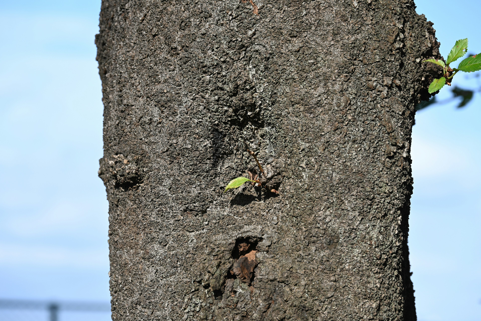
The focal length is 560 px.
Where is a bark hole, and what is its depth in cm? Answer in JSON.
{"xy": [244, 259], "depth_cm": 60.3}
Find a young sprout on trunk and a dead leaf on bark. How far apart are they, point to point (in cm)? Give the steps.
Young sprout on trunk: at (253, 178), depth: about 62.0 cm
Dead leaf on bark: at (245, 266), depth: about 59.9 cm
Difference in the image plane: about 9.5 cm
Depth difference = 62.0 - 59.9 = 2.1 cm
Distance = sqrt(difference in the image plane^2 + depth difference^2) = sqrt(9.5^2 + 2.1^2) = 9.7 cm
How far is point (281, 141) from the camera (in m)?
0.602
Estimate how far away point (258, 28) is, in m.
0.605
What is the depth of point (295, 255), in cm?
57.8
